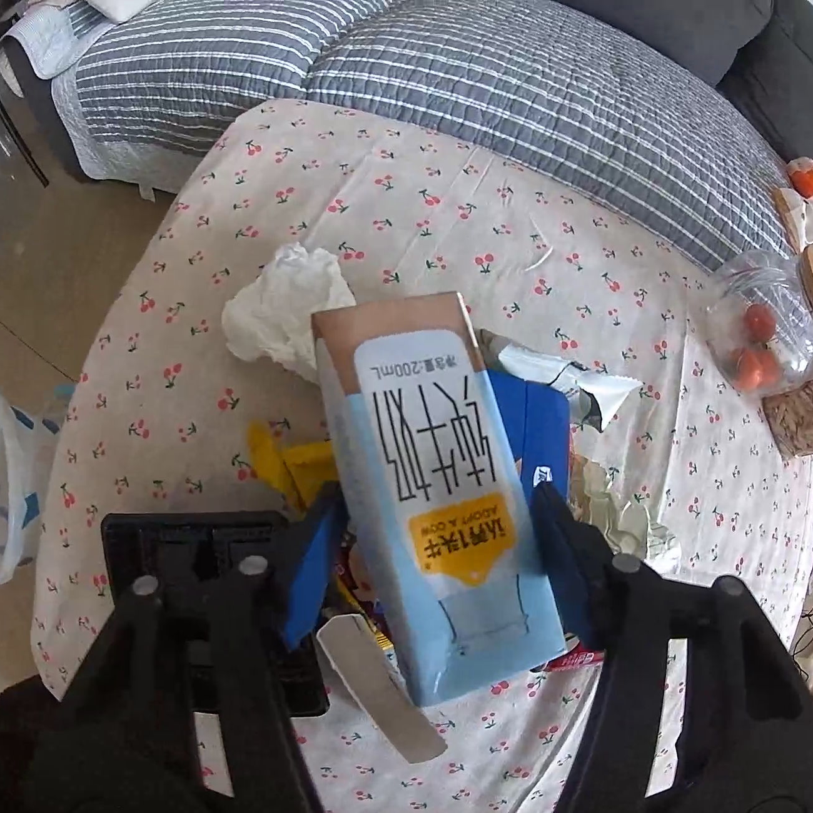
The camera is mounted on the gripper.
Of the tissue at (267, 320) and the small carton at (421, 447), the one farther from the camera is the tissue.
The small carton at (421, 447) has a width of 1.9 inches.
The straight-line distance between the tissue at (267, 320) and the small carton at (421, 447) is 5.7 inches.
